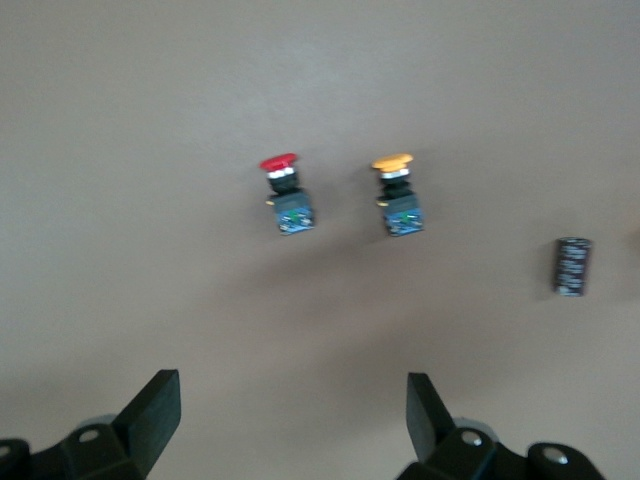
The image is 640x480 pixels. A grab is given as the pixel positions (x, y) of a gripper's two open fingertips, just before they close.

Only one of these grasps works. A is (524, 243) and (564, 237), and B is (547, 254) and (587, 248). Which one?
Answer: B

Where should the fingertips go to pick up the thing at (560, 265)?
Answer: [[562, 228], [569, 299]]

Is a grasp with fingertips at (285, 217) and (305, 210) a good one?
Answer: No

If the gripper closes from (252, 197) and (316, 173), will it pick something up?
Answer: Yes

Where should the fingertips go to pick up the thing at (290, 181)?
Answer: [[261, 201], [315, 185]]

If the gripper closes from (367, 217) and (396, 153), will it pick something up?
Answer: No

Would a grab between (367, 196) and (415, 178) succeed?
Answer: Yes

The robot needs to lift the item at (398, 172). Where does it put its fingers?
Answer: [[367, 201], [421, 188]]

